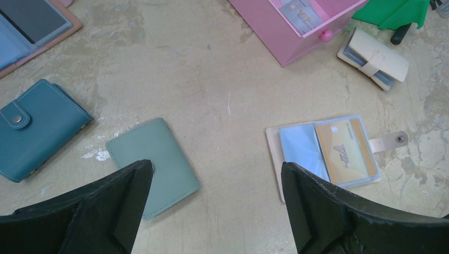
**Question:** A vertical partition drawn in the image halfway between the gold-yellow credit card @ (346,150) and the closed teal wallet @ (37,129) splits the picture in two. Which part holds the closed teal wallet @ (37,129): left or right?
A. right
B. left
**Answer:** B

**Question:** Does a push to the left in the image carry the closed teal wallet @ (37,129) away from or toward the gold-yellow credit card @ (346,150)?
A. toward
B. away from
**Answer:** B

